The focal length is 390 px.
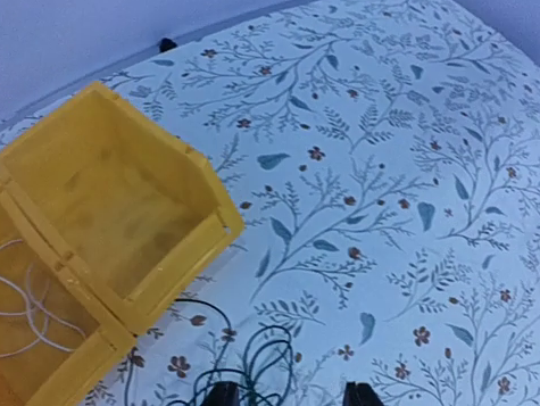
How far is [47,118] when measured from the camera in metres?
0.281

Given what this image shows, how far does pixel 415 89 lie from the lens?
1.489 ft

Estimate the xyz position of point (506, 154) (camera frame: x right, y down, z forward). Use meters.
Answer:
(0.292, -0.061, 0.415)

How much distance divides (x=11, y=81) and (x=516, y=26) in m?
0.818

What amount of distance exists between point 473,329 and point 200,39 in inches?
17.82

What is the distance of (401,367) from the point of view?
0.921ft

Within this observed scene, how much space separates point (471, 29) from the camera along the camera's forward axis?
56.5 centimetres

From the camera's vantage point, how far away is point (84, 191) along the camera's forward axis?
334mm

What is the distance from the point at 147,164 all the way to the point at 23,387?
217 millimetres

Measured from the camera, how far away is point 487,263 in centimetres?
33.5

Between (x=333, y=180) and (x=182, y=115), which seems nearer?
(x=333, y=180)

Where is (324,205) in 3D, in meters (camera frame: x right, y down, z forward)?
(0.050, 0.002, 0.353)

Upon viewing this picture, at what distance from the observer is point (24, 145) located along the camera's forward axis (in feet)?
0.884

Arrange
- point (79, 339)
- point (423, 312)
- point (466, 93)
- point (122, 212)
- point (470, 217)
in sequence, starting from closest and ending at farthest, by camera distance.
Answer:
1. point (79, 339)
2. point (423, 312)
3. point (122, 212)
4. point (470, 217)
5. point (466, 93)

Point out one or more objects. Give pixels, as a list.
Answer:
- whitish cable (10, 305)

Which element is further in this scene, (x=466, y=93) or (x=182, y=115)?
(x=466, y=93)

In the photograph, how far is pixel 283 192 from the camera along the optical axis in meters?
0.356

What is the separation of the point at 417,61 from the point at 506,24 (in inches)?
12.32
